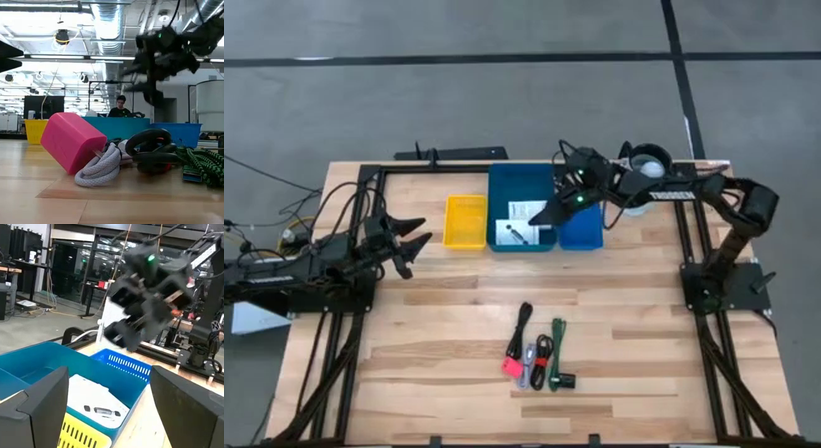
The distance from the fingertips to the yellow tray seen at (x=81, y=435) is 20 cm.
